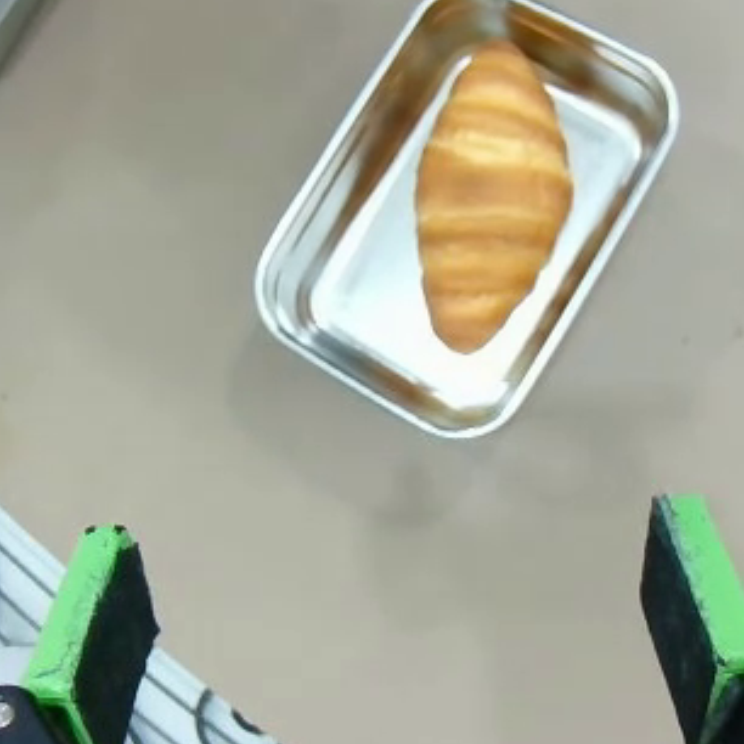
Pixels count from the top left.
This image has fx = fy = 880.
More than 3 cm wide: is that true of the golden bread roll at <494, 188>? True or false? True
Give an estimate of the distance between the golden bread roll at <494, 188> and the container at <339, 278>. Roughly is fine. The 3D distance between the golden bread roll at <494, 188> and the container at <339, 278> comes to 10 cm.
how long is the golden bread roll at <494, 188> actually, not in the image
Roughly is fine. The physical length of the golden bread roll at <494, 188> comes to roughly 14 cm.
